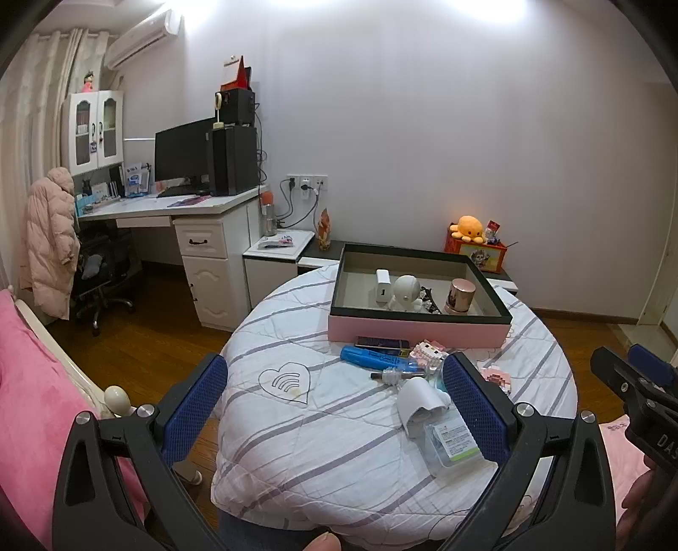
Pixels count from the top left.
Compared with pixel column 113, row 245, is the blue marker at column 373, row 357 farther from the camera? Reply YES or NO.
NO
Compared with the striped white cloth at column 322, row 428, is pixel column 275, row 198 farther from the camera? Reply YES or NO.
YES
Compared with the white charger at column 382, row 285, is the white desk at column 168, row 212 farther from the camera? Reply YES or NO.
YES
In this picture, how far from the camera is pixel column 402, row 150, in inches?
50.6 inches
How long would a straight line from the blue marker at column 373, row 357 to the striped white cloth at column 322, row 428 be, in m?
0.117 meters
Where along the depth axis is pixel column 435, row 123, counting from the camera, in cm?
117.4 centimeters
